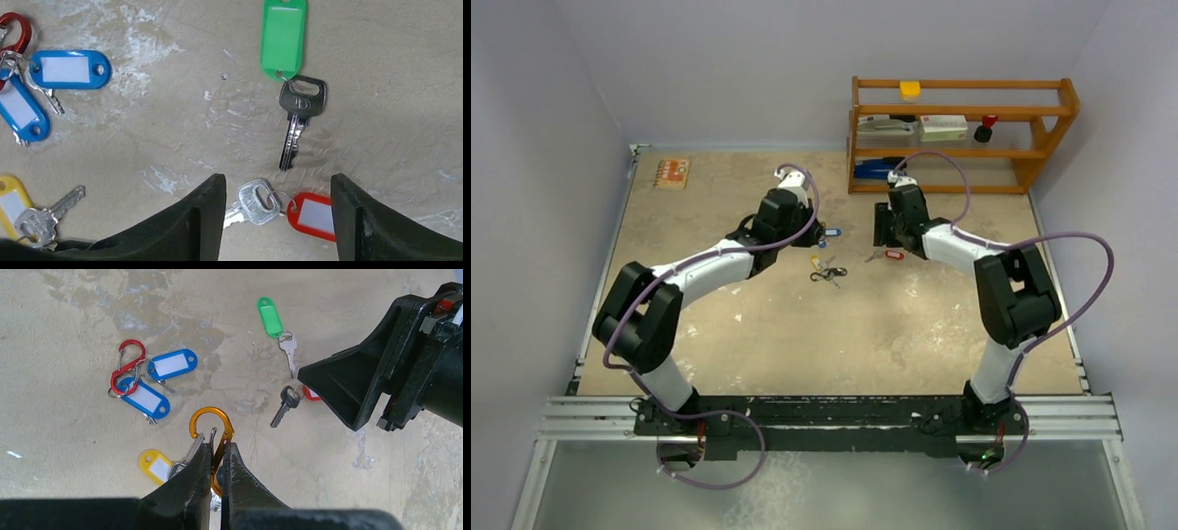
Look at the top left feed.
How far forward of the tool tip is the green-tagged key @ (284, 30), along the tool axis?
7.4 cm.
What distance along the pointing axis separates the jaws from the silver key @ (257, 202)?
The silver key @ (257, 202) is 1.3 cm ahead.
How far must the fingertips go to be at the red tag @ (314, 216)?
roughly 4.6 cm
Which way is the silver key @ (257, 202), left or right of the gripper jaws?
Left, judging by the image.
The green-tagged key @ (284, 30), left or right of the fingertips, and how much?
Maybe 0.3 cm right.
